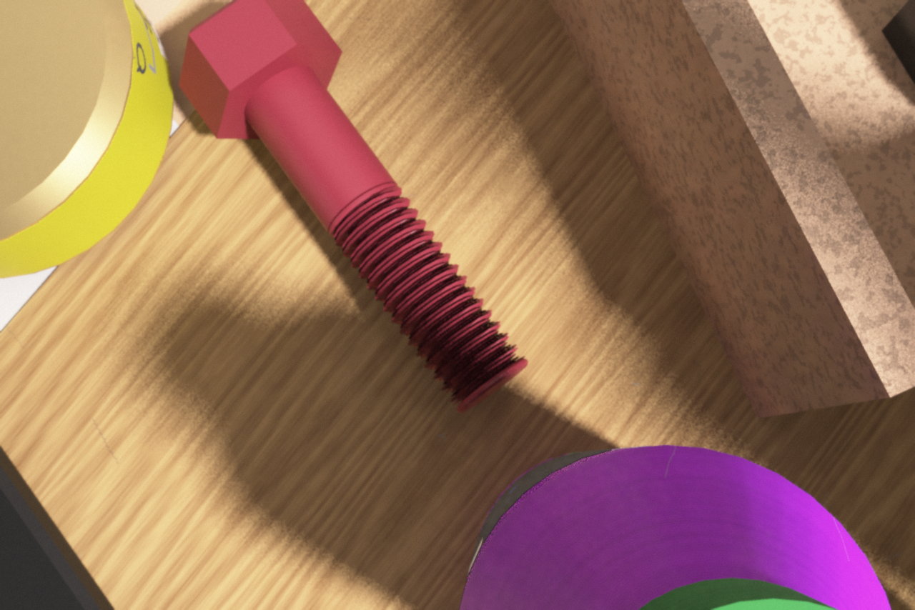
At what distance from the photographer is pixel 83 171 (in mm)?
201

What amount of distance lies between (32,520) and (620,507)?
6.26 inches

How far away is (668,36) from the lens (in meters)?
0.169

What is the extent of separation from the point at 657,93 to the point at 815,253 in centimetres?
5.5

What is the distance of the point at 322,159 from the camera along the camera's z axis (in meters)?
0.207

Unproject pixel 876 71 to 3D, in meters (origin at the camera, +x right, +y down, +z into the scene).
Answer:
(0.102, -0.057, 0.227)

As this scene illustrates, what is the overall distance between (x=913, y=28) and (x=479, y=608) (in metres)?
0.178

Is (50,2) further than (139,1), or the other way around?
(139,1)

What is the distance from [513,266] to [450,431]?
0.139ft

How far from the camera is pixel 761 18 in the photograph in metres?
0.231

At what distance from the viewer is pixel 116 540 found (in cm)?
22.0

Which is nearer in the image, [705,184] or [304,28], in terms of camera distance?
[705,184]

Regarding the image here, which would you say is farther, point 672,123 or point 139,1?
point 139,1

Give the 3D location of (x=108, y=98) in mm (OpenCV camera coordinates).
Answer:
(-76, -45, 202)

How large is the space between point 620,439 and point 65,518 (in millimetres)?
132

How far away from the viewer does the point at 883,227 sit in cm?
22.1

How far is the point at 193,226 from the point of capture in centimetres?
23.2

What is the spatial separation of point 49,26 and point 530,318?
0.414 feet

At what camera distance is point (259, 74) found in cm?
20.6

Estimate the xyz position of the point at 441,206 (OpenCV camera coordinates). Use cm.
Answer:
(-0.4, -2.4, 23.0)

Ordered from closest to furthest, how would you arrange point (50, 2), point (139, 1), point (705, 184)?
point (705, 184)
point (50, 2)
point (139, 1)

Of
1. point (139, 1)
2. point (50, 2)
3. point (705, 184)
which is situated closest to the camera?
point (705, 184)

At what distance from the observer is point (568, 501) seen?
0.368ft
